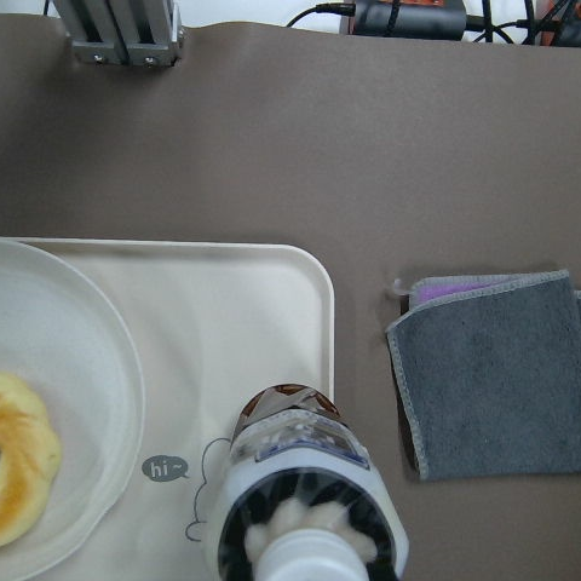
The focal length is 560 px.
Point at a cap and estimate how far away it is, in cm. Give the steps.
Pixel: (305, 553)
Edge pixels: (262, 554), (357, 554)
Size in the image = 357 - 262 = 95 px
True size ≈ 3.0 cm
Depth = focal length · true size / size in the image = 560 · 3.0 / 95 = 17.7 cm
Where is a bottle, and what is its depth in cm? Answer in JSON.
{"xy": [281, 521], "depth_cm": 19.3}
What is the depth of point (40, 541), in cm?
34.0
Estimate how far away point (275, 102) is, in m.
0.382
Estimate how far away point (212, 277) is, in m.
0.366
